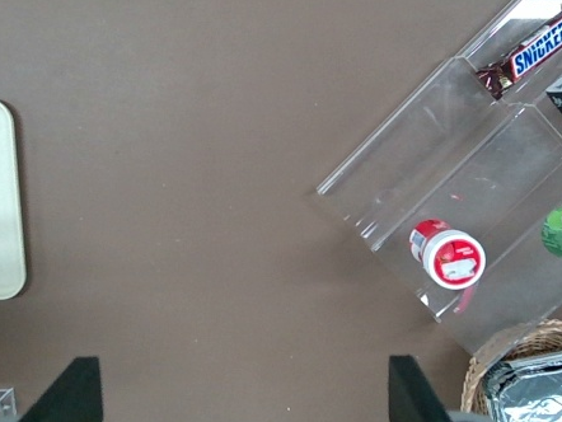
Q1. Camera-to-point (218, 51) range? Roughly is fine.
A1. 0.58 meters

Q2. what depth is point (196, 52) at
Roughly is fine.
A2. 0.58 meters

Q3. How far is point (307, 406) from point (135, 207)? Roughly is fine.
A3. 0.33 meters

Q4. Tell me if point (212, 257) is nearer to the camera than 0.29 meters. (Y/N)
A4. N

Q5. How much is the distance from point (212, 257) to point (495, 42)? Roughly is fine.
A5. 0.41 meters

